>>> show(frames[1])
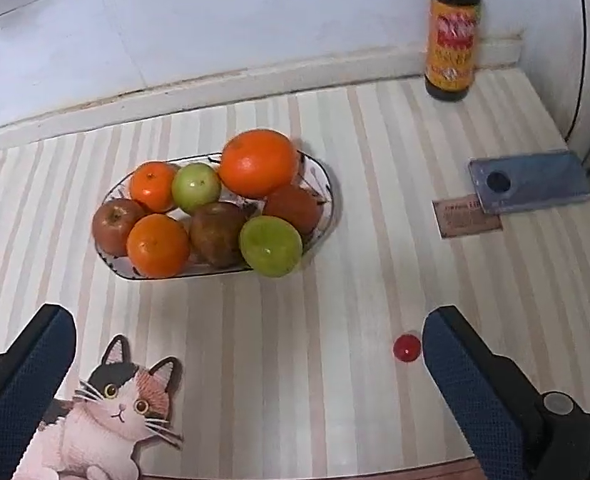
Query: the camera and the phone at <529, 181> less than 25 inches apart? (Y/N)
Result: Y
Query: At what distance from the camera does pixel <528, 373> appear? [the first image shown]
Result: 15.0 inches
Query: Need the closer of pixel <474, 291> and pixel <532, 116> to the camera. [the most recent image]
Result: pixel <474, 291>
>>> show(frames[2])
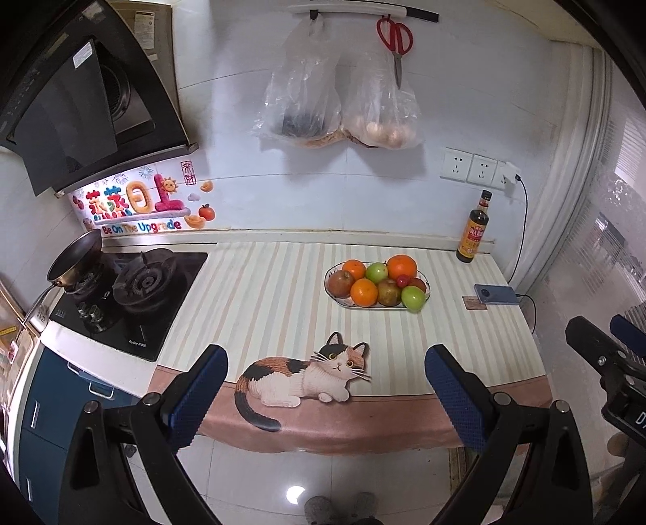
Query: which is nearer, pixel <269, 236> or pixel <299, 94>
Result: pixel <299, 94>
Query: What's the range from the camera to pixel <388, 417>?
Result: 16.1 inches
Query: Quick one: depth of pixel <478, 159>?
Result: 21.5 inches
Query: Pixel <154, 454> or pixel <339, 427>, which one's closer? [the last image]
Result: pixel <154, 454>
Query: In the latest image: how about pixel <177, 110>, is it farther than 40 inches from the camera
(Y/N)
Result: N
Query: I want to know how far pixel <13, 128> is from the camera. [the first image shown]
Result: 23.2 inches
